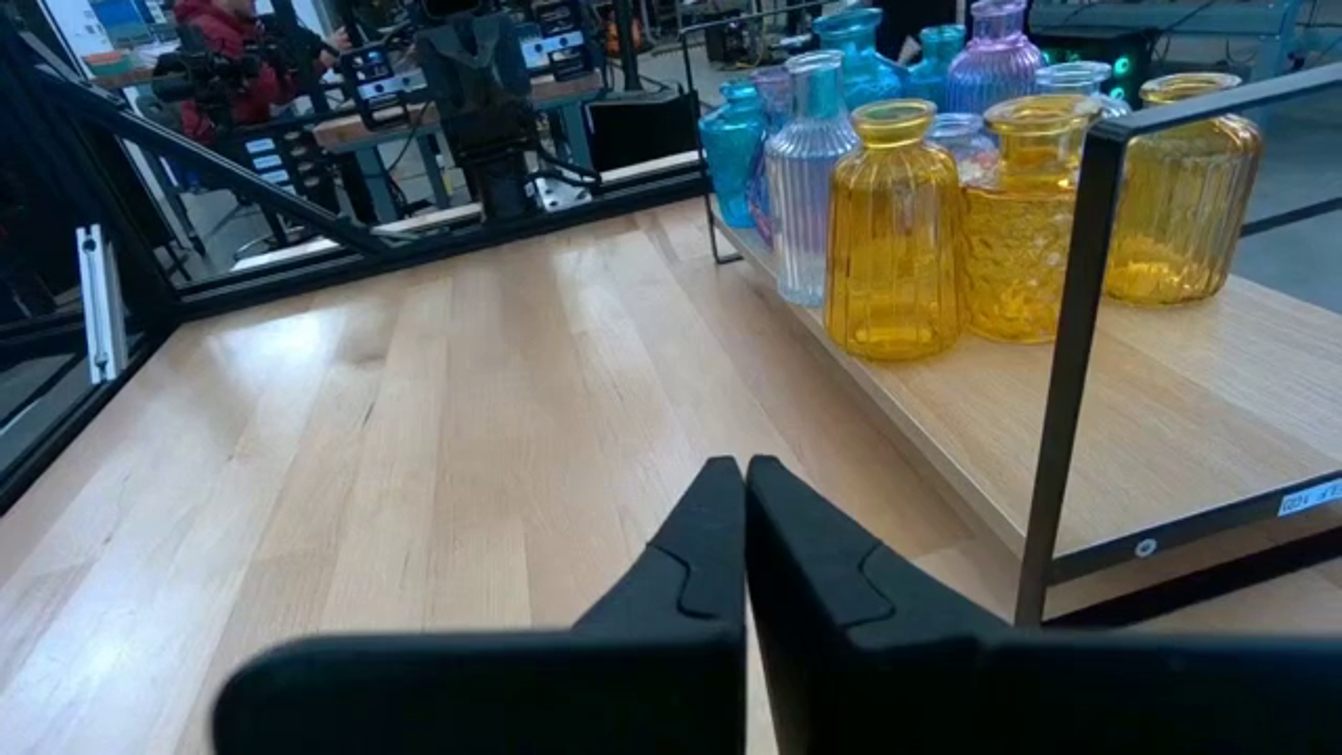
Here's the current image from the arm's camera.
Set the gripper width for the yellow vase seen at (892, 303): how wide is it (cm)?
roughly 5.7 cm

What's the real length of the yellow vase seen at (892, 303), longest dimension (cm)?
roughly 11.7 cm

